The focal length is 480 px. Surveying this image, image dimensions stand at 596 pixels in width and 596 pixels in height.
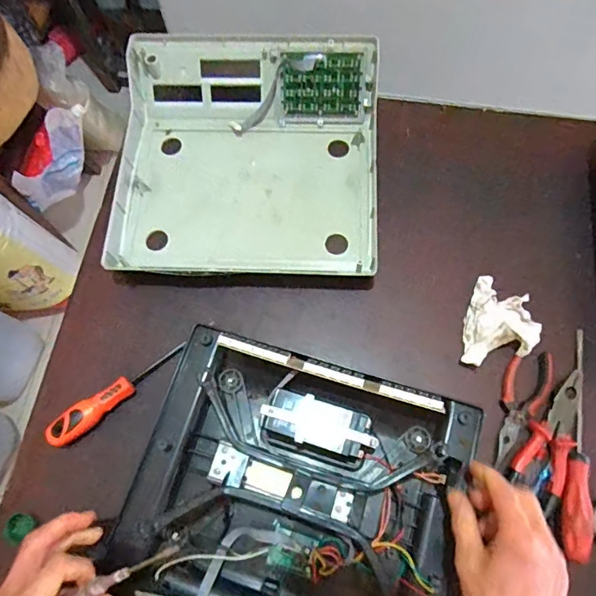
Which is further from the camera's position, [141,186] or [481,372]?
[141,186]

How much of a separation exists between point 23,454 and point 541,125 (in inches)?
32.47

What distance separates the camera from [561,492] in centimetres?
50.4

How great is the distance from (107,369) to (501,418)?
1.561ft

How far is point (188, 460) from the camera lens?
1.749 feet

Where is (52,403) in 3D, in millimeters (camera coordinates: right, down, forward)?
(-293, 126, 575)

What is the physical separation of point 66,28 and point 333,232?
1745 millimetres

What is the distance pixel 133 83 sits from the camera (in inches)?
27.37

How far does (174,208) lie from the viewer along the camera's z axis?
66.1cm

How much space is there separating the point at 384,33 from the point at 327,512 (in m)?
1.192

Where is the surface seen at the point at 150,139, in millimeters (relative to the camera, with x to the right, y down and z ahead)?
(-214, -230, 702)

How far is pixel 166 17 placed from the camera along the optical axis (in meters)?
1.113

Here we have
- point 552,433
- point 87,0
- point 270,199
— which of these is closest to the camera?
point 552,433

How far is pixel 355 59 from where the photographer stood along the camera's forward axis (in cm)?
66.5

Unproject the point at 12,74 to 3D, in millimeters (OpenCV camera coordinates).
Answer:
(-657, -514, 1117)

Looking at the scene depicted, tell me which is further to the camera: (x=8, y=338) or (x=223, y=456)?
(x=8, y=338)

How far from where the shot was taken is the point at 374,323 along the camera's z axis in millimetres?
602

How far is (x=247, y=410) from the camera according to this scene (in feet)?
1.822

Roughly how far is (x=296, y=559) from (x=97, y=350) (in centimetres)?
33.7

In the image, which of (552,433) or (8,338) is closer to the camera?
(552,433)

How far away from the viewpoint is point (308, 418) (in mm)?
495

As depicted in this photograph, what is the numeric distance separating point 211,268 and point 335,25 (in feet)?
2.869

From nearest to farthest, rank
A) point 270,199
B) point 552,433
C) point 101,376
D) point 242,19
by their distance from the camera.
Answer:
1. point 552,433
2. point 101,376
3. point 270,199
4. point 242,19
